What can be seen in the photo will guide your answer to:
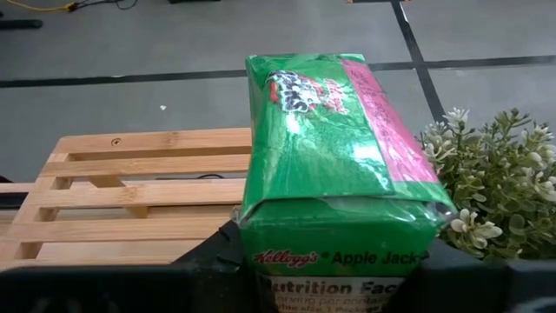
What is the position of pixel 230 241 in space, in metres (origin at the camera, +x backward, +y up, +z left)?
(-0.067, -0.020, 0.013)

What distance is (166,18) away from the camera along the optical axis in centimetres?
233.5

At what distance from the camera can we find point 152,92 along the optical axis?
182.6 cm

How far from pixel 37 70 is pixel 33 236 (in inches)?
100.66

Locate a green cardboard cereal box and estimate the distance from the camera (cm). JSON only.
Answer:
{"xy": [334, 151], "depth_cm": 6.1}

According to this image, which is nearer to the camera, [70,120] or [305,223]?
[305,223]

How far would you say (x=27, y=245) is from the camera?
0.664ft

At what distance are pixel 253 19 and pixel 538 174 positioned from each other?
2393 millimetres

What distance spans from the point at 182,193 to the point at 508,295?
207 millimetres

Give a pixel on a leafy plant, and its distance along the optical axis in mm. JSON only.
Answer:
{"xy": [497, 184], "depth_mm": 147}

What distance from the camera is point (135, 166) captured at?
23.2 cm

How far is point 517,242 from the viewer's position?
13.7cm

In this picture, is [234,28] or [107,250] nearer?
[107,250]

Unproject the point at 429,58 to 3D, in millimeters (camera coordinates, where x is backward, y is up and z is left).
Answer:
(-1817, 634, -946)

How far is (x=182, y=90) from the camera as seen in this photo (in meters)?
1.816

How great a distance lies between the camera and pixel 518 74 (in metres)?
1.677

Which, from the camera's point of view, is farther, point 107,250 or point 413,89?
point 413,89

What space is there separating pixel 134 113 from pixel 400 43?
1810 mm

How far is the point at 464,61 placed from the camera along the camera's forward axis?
5.848 ft
